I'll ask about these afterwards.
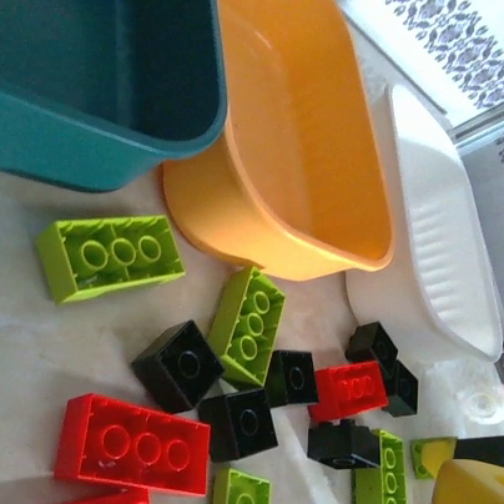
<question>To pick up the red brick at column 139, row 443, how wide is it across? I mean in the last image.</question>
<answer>3.1cm.</answer>
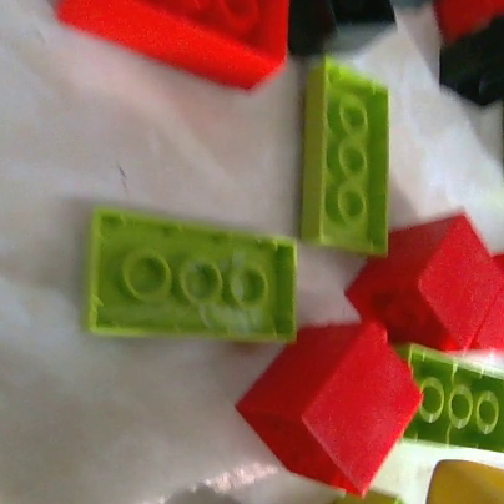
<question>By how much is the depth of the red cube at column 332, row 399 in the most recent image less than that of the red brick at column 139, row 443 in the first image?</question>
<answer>7.4cm.</answer>
